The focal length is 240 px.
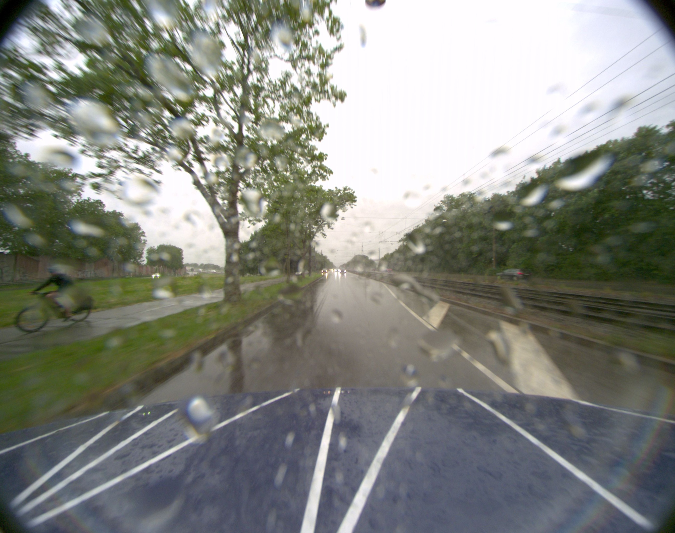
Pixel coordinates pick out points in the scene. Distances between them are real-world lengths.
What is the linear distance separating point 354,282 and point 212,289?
12.7 m

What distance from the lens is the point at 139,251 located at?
237 feet

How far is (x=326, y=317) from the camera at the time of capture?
7.94m

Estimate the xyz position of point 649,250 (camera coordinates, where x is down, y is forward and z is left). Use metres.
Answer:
(-1.65, 20.72, -27.19)

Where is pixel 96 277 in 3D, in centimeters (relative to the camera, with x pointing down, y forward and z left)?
(161, 4904, 5017)

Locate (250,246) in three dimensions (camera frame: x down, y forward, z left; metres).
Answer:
(-7.18, 73.54, 27.56)

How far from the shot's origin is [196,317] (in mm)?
8319

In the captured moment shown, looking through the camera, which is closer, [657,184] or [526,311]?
[526,311]

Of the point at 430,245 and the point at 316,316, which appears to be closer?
the point at 316,316

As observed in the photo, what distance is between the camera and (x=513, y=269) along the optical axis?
35.1m

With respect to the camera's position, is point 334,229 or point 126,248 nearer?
point 334,229

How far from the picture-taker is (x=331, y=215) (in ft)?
104

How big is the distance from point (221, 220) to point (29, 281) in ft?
143

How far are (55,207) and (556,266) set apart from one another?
214 feet

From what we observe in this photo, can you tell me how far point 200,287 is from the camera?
20.5m

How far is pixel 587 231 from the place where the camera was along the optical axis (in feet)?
87.6

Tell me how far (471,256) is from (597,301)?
3832 centimetres

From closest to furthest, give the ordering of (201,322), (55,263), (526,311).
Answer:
(201,322), (526,311), (55,263)

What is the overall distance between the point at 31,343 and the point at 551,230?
40082 mm

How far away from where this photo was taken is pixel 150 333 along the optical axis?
6.53 meters

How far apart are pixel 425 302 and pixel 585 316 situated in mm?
5027

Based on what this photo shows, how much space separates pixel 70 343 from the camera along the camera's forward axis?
19.7 ft

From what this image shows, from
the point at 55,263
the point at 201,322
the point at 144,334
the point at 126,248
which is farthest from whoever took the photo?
the point at 126,248
